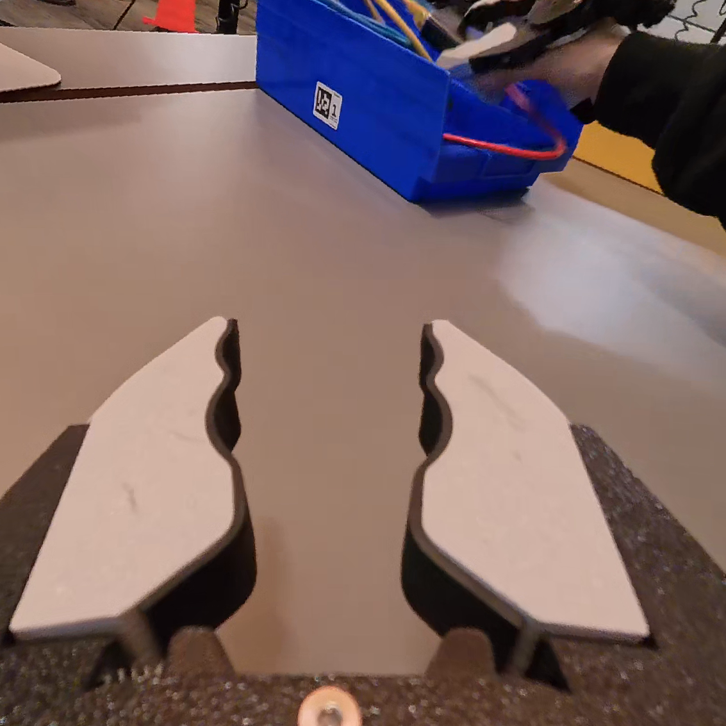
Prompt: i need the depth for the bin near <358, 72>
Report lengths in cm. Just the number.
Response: 44.2

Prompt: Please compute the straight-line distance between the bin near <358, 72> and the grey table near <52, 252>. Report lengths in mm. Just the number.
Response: 302

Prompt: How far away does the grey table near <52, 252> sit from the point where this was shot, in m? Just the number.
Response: 0.270

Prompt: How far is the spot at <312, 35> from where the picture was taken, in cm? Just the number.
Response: 46.9

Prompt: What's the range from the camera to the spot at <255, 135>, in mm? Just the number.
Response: 465

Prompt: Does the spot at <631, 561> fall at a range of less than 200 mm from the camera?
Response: yes

